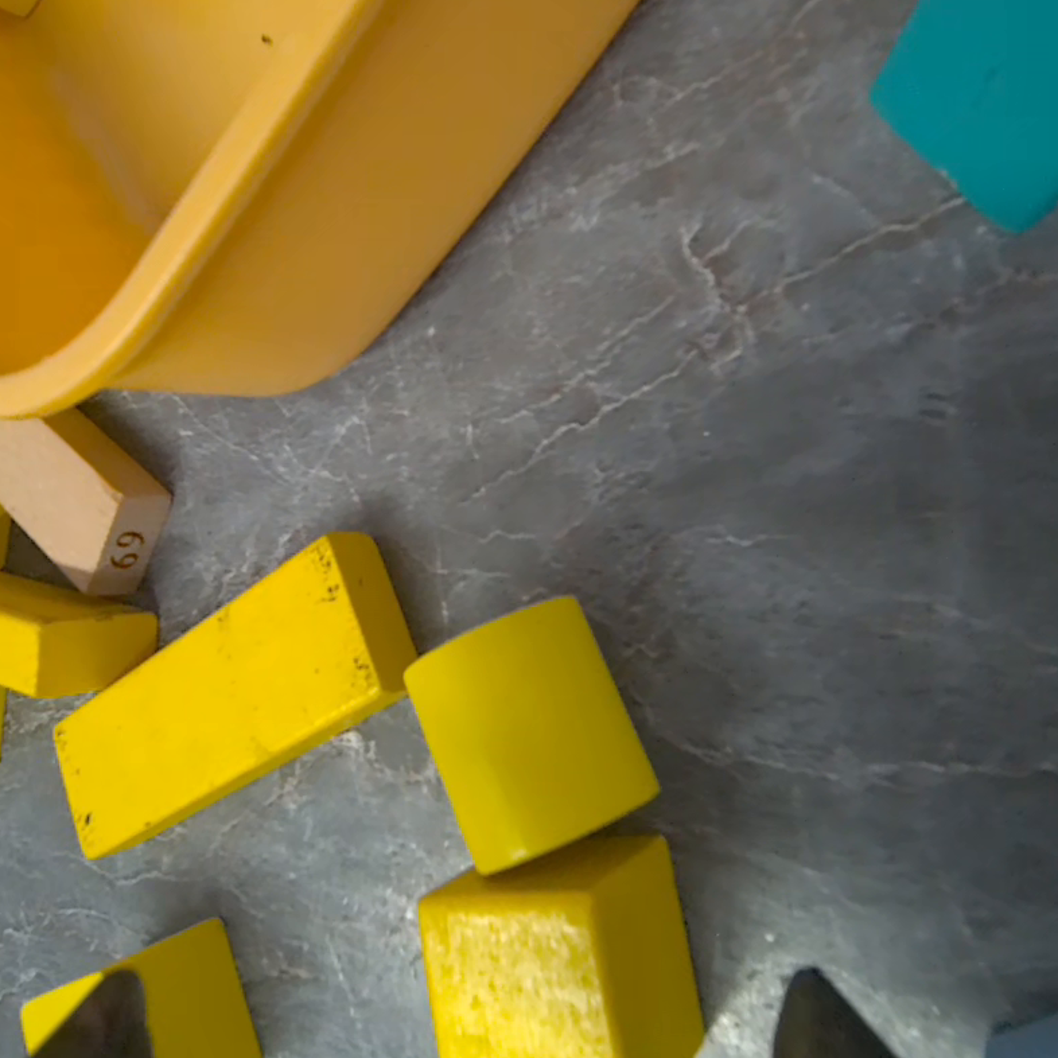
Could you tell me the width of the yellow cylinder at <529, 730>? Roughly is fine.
3 cm
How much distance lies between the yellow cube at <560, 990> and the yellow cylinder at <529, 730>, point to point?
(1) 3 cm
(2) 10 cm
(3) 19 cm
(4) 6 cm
(1) 3 cm
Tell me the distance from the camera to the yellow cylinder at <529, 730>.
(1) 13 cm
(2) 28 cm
(1) 13 cm
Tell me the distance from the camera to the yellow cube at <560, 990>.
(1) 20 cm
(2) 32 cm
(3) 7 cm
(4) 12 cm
(4) 12 cm
